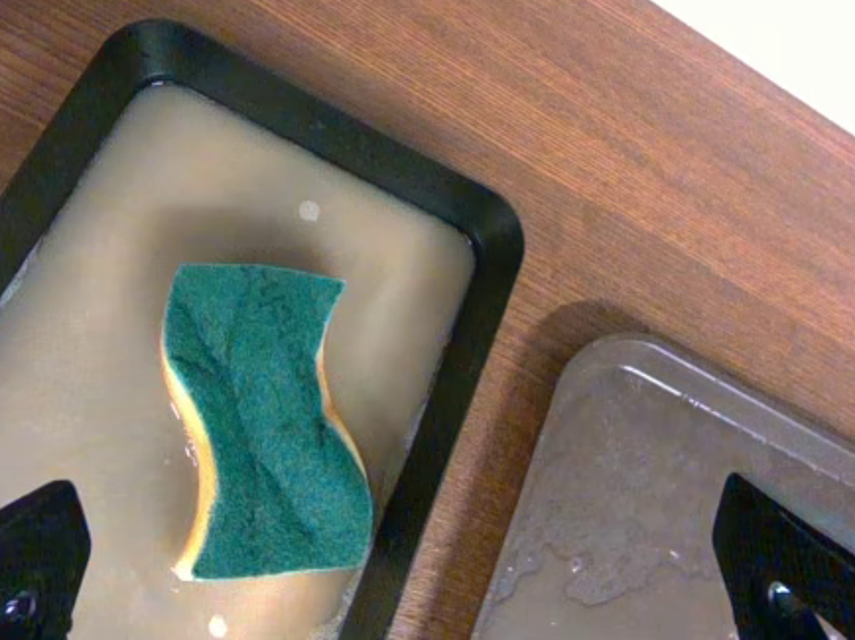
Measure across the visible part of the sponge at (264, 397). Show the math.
Physical size ≈ 11.4 cm
Endpoints: (257, 266), (275, 573)
Size in pixels = sqrt((275 - 257)^2 + (573 - 266)^2) = 308 px
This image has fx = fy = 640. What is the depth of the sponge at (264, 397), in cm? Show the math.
Depth = focal length * physical size / size in pixels = 640 * 11.4 / 308 = 23.7 cm
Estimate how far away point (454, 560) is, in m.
0.280
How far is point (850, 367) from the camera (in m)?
0.373
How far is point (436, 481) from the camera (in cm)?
25.2
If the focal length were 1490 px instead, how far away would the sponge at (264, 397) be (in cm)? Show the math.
Depth = focal length * physical size / size in pixels = 1490 * 11.4 / 308 = 55.1 cm
